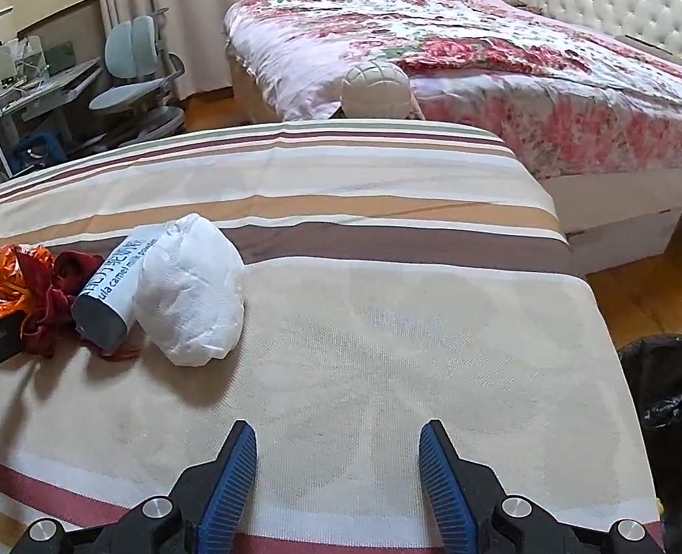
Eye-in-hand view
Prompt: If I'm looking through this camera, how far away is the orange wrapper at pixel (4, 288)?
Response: Its depth is about 15.0 centimetres.

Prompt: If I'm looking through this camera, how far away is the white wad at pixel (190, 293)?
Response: Its depth is about 13.3 centimetres.

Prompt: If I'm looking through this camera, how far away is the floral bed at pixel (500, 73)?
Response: Its depth is about 56.6 centimetres.

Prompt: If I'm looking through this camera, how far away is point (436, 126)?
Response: Its depth is about 32.0 centimetres.

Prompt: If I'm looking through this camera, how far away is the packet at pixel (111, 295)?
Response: Its depth is about 14.1 centimetres.

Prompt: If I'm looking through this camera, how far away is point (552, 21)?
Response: Its depth is about 151.0 centimetres.

